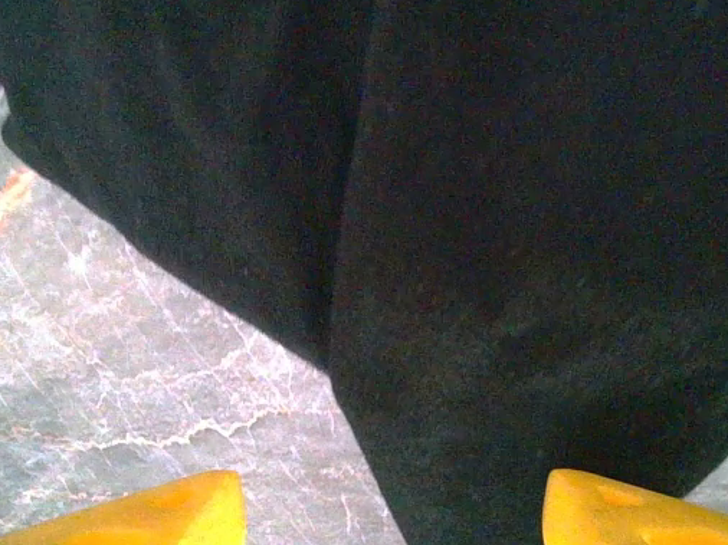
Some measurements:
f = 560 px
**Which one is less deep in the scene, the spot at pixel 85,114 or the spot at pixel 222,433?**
The spot at pixel 85,114.

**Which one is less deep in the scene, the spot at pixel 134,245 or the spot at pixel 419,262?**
The spot at pixel 419,262.

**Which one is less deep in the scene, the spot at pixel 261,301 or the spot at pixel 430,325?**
The spot at pixel 430,325.

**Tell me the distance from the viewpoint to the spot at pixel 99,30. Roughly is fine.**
About 12 centimetres.

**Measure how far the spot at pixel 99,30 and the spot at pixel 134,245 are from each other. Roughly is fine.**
About 5 centimetres.

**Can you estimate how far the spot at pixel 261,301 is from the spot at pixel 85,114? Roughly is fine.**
About 6 centimetres.

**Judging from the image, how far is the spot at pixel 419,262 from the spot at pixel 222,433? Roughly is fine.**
About 9 centimetres.

